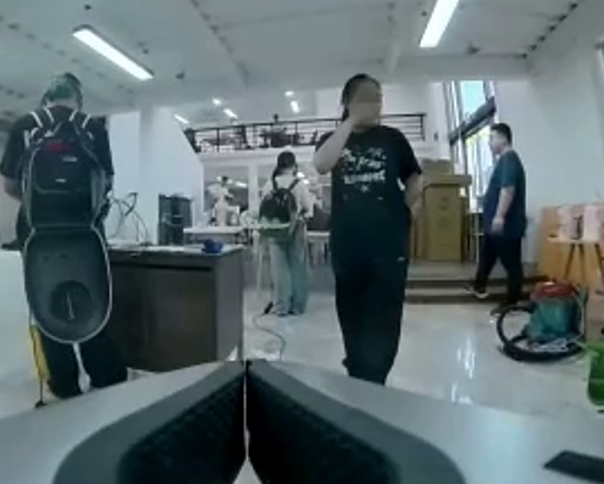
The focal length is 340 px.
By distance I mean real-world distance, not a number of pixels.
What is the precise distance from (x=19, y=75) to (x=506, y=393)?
5.835 metres

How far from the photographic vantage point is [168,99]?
170.79 inches

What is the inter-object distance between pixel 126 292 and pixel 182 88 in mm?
3755

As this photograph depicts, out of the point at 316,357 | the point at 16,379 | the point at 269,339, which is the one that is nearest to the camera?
the point at 16,379

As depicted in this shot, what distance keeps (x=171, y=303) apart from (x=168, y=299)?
2.4cm

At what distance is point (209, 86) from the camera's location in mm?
4280

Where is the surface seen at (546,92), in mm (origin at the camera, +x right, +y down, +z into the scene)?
(3069, -1699, 3560)

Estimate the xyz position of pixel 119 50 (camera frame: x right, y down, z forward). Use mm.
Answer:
(-1747, -1867, 2664)

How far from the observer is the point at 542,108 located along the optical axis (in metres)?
3.712

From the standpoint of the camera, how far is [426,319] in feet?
10.224

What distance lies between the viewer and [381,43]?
356.1 cm

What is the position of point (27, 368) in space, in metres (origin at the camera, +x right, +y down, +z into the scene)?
(-1.627, 0.839, 1.629)

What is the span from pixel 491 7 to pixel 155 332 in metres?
4.009

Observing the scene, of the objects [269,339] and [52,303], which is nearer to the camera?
[52,303]

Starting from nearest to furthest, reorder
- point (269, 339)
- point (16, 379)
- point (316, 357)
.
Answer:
1. point (16, 379)
2. point (316, 357)
3. point (269, 339)

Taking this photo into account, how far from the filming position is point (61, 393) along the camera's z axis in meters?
1.329

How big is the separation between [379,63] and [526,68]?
6.563ft

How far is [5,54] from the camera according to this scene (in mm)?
2622

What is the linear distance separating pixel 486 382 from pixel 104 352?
202.8cm

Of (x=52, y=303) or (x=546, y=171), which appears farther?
(x=546, y=171)

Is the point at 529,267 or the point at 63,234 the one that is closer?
the point at 63,234

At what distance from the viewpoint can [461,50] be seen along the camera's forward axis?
373.6 cm

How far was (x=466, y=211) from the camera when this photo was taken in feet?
16.143
